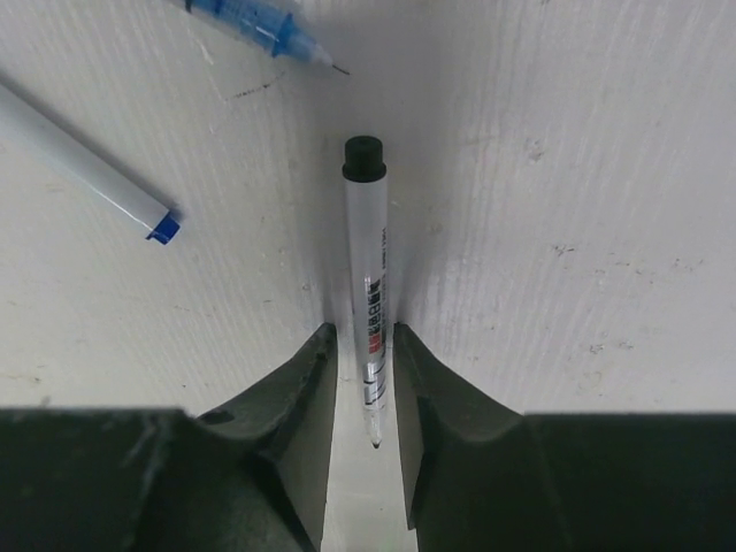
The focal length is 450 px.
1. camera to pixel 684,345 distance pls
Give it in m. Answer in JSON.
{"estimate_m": 0.149}
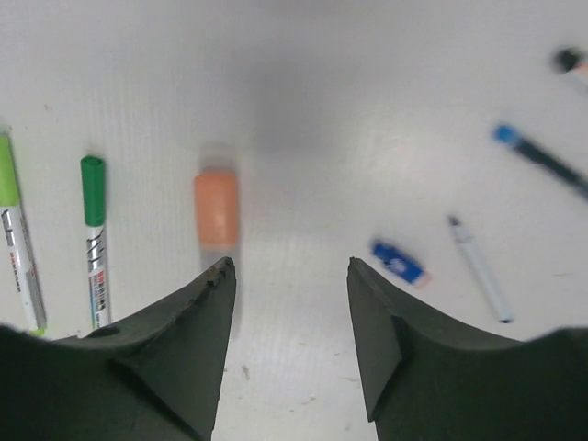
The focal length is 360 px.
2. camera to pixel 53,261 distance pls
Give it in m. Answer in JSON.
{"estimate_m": 0.238}
